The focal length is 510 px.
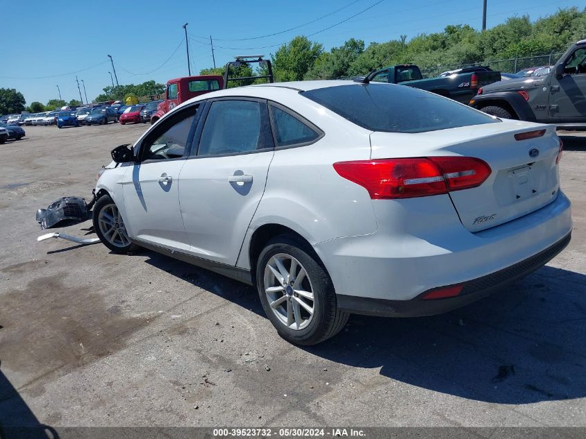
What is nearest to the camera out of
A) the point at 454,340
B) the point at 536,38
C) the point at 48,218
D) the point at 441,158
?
the point at 441,158

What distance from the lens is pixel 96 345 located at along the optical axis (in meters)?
3.72

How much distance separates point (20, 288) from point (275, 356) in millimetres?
3113

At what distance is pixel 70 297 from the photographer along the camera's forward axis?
471cm

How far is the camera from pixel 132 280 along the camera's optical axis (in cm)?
498

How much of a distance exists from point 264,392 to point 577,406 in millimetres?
1667

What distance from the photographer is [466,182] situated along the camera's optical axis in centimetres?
276

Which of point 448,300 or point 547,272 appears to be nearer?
point 448,300

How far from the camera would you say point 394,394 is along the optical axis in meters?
2.85

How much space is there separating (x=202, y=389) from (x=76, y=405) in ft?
2.43

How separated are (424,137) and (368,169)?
1.41ft

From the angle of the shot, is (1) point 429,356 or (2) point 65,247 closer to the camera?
(1) point 429,356

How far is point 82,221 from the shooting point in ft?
25.0

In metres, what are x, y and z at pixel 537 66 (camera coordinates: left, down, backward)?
(-13.56, -8.49, -28.20)

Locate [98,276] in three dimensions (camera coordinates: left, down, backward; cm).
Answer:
(199, 58, -519)

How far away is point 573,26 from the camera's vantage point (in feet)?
146

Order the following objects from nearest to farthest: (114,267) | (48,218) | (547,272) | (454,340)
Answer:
(454,340)
(547,272)
(114,267)
(48,218)

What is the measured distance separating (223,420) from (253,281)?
1152 millimetres

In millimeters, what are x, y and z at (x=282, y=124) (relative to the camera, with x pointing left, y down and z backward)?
(69, -649, -3461)

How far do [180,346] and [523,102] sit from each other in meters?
9.21

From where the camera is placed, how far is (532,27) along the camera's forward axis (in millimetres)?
49547

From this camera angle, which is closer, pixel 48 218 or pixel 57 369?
pixel 57 369

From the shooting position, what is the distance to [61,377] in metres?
3.33
